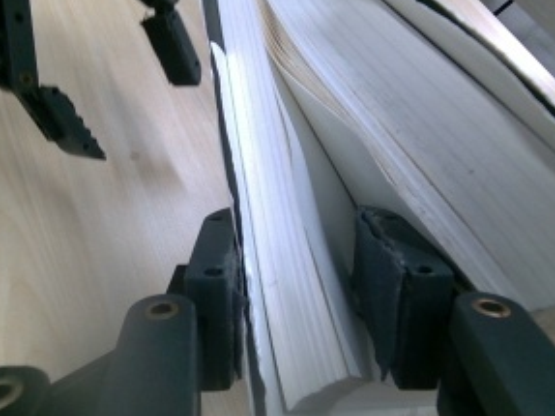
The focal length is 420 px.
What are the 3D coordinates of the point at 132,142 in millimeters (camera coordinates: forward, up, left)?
(271, 43, 94)

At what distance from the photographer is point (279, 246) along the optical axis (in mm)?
91

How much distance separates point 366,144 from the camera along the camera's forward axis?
102mm

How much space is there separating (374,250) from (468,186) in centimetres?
2.8

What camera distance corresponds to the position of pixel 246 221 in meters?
0.091

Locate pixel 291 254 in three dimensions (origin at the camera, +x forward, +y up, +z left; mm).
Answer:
(91, -10, -3)

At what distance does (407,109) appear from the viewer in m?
0.110

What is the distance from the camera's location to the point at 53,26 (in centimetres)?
30.3

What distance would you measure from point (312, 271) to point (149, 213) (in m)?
0.180

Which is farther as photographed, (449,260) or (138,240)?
(138,240)

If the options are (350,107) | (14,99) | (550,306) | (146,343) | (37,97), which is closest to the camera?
(146,343)

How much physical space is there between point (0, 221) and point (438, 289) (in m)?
0.231

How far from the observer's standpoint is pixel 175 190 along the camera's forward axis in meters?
0.262

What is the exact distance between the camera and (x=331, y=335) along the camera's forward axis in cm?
8.4

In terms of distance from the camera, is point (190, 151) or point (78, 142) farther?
point (190, 151)

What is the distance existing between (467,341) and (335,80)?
0.079 meters

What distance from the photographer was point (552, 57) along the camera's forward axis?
5.225 ft

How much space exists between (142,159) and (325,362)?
0.713 feet

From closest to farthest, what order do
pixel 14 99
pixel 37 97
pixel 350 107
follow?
pixel 350 107 → pixel 37 97 → pixel 14 99

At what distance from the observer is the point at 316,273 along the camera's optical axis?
0.090 meters

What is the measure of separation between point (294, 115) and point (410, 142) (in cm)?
3.2

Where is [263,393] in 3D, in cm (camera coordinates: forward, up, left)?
(7.8, -3.5, 0.3)
